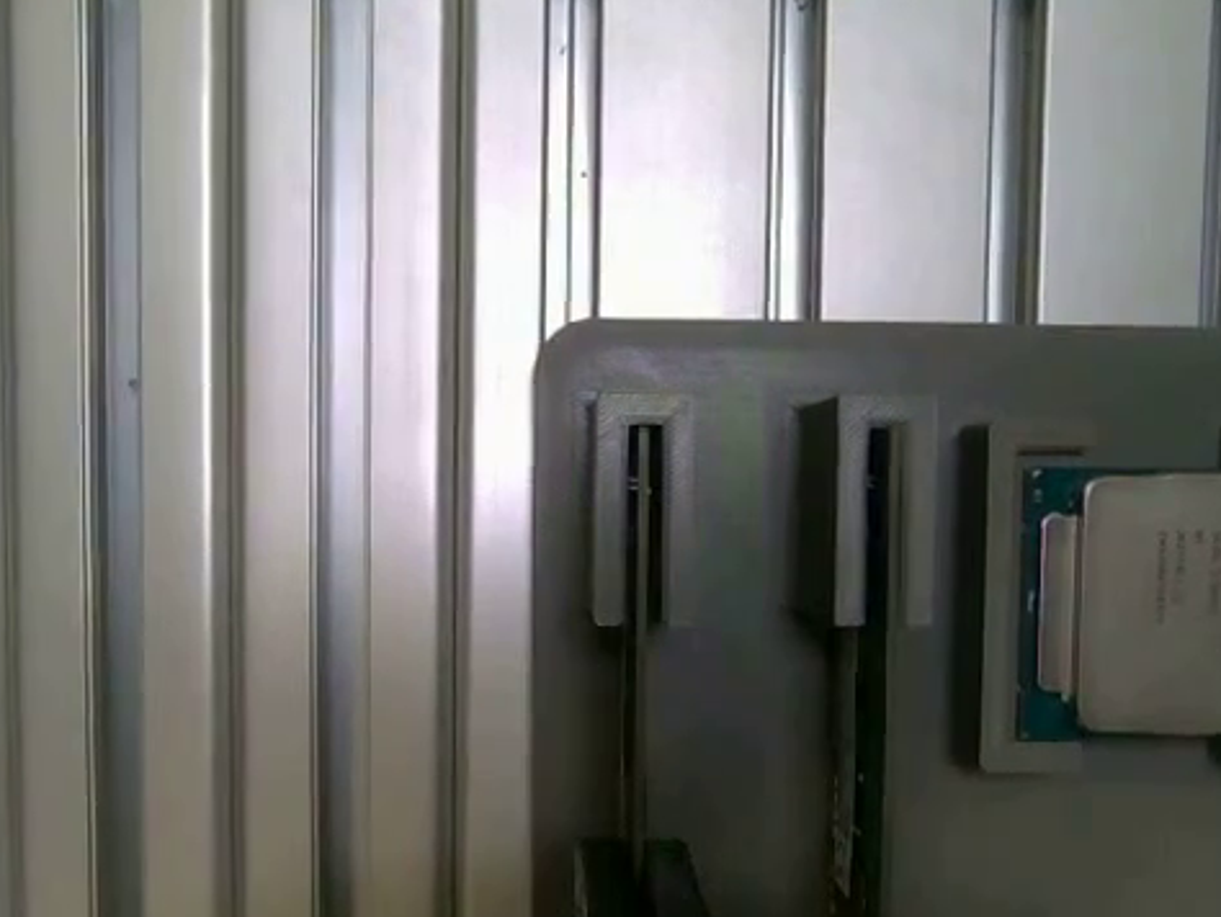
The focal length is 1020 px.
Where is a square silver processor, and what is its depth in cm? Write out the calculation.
Pixel: (1193, 588)
Opposite edges: (1192, 735), (1199, 475)
Span in the image = sqrt((1199 - 1192)**2 + (735 - 475)**2) = 260 px
Physical span ~ 4.3 cm
Depth = focal length * physical span / span in the image = 1020 * 4.3 / 260 = 16.9 cm
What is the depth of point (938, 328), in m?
0.175
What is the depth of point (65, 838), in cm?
18.0
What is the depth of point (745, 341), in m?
0.174
